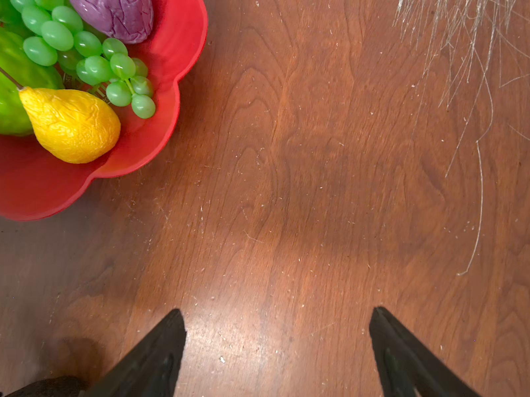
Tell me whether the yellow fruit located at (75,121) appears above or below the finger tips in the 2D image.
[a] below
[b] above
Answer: b
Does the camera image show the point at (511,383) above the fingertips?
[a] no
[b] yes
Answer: a
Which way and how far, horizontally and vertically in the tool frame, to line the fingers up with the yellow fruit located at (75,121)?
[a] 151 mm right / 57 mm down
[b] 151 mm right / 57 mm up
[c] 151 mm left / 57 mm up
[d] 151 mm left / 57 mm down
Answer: c
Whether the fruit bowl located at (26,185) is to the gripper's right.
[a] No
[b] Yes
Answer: a
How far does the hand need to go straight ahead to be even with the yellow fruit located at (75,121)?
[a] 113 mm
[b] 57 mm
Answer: a
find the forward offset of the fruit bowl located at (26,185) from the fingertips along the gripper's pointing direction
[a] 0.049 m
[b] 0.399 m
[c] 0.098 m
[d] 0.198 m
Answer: c
